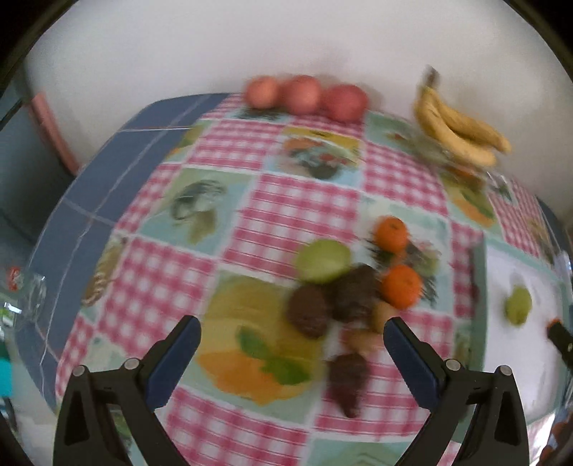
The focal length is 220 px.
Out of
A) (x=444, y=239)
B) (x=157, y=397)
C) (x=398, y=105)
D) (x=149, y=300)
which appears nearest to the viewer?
(x=157, y=397)

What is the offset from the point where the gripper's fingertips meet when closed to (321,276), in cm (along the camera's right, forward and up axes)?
(2.5, 4.0, 1.6)

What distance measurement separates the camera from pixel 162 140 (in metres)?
0.313

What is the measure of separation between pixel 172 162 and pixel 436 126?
383 millimetres

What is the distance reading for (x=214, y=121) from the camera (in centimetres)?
32.2

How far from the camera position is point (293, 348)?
17.0 centimetres

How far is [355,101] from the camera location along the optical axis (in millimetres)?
281

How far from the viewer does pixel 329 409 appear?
0.475 feet

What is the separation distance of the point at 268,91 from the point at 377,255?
32.6cm

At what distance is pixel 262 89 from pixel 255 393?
1.409 feet

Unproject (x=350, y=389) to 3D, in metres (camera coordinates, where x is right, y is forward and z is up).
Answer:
(0.042, 0.128, -0.095)

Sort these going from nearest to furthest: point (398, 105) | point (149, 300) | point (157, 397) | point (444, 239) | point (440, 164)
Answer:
point (157, 397), point (149, 300), point (444, 239), point (440, 164), point (398, 105)

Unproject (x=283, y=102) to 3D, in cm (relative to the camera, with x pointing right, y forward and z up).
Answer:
(-1.3, 31.6, 25.8)

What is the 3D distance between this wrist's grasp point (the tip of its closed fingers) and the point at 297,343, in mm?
58

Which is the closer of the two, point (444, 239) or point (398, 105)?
point (444, 239)

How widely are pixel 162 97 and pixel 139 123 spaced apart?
12.8 cm

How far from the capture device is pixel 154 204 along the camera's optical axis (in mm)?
241

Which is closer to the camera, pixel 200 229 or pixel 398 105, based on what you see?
pixel 200 229

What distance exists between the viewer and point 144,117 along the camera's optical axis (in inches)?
14.94

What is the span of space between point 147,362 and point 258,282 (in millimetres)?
137

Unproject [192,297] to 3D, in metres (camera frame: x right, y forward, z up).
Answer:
(-0.091, 0.188, -0.042)

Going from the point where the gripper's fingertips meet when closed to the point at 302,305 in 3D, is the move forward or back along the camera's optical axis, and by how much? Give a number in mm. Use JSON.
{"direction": "forward", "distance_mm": 30}

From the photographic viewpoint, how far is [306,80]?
0.284 metres

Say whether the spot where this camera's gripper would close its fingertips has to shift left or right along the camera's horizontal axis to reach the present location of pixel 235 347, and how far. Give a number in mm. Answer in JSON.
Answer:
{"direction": "left", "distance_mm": 46}

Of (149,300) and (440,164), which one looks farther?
(440,164)

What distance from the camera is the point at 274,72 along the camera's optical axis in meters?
0.342

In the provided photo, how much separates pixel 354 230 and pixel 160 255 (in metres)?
0.208
